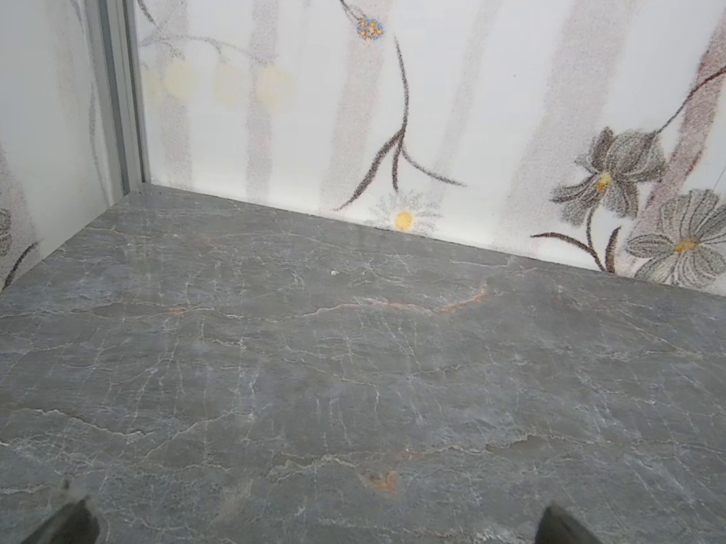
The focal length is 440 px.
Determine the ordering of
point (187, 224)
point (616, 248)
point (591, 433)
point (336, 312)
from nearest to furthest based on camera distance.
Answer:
point (591, 433) → point (336, 312) → point (187, 224) → point (616, 248)

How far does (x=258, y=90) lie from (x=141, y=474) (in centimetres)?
35.6

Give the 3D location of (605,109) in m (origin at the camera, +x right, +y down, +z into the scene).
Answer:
(0.219, -0.140, 0.438)

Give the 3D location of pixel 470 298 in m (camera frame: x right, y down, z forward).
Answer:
(0.086, 0.020, 0.375)

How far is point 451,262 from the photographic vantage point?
417 millimetres

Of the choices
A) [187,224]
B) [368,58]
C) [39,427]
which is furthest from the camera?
[368,58]

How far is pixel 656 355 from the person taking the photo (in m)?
0.36

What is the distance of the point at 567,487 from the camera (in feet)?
0.82

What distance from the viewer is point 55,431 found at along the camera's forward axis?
0.21 metres

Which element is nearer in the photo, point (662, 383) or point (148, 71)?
point (662, 383)

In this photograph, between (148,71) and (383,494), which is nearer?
(383,494)

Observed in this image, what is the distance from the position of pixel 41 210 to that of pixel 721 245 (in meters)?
0.64

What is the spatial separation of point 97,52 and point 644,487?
520 mm

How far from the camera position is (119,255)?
1.121 ft

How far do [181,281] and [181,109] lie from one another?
0.702 ft

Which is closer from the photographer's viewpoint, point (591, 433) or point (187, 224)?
point (591, 433)

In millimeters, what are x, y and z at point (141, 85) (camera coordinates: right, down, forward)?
(-233, -183, 437)

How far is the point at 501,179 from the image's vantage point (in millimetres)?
472

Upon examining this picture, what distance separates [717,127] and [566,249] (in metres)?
0.16

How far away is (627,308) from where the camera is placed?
408mm

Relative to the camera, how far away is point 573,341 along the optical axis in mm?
354

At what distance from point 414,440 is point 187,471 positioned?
0.12 meters

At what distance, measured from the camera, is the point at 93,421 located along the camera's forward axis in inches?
8.72
